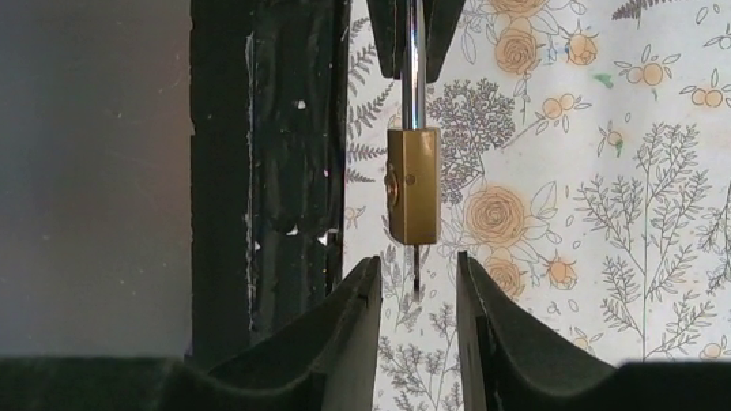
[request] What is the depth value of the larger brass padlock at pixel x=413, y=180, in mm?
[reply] 120
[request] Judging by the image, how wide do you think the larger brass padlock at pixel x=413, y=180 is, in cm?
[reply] 1.3
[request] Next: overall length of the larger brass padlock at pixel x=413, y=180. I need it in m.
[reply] 0.026
